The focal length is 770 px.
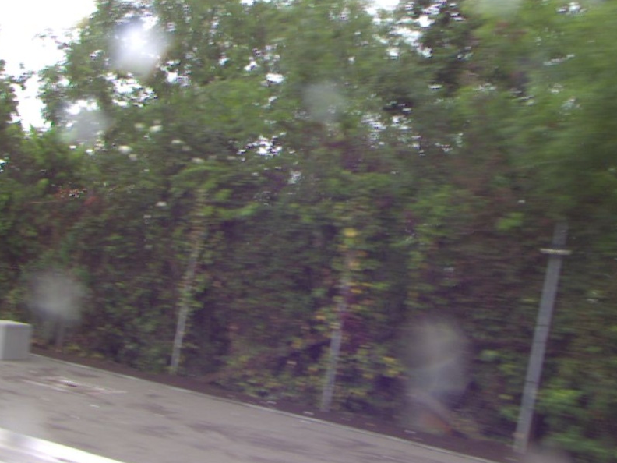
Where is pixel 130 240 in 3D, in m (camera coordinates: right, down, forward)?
(-3.31, 0.17, 14.26)

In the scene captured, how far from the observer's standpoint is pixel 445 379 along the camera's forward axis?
888 cm

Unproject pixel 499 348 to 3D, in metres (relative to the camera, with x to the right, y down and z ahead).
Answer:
(2.16, 1.29, 8.69)

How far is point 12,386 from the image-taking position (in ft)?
29.1

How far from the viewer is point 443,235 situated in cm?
900

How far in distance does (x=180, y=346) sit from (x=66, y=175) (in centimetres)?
523

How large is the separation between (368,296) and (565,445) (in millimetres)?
2908

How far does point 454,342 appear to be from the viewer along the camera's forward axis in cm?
875

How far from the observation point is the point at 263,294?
408 inches

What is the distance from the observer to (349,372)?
9.36m

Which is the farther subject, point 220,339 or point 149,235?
point 149,235

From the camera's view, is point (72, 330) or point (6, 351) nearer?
point (6, 351)

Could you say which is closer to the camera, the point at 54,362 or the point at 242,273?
the point at 242,273

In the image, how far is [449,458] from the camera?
7714 mm

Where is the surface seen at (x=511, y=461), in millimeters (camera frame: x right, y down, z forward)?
(2092, 2286, 7795)

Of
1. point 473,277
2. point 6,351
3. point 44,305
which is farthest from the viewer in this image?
point 44,305

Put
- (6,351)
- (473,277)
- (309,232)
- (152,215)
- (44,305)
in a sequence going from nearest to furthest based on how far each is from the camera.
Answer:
(473,277) → (309,232) → (6,351) → (152,215) → (44,305)

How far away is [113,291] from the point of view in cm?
1161

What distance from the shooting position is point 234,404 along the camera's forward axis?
9483 millimetres

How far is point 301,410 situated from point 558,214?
12.3 ft

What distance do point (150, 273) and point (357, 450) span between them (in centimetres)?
509

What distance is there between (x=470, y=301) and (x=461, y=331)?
389mm

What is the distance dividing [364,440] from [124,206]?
588 cm
